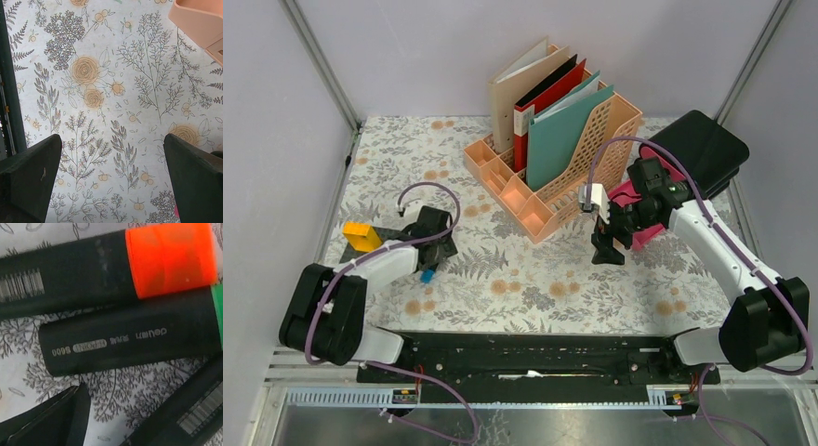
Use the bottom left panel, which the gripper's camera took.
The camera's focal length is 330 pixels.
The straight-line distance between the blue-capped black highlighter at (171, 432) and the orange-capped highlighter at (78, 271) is 75 millimetres.
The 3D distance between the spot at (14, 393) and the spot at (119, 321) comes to 64 millimetres.
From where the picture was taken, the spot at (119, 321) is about 133 millimetres away.
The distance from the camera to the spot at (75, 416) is 131 millimetres.
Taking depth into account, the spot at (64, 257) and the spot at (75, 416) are 61 millimetres apart.
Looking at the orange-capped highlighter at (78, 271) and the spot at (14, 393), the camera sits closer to the orange-capped highlighter at (78, 271).
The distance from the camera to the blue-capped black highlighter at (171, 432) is 136 millimetres.
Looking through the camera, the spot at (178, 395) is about 140 millimetres away.
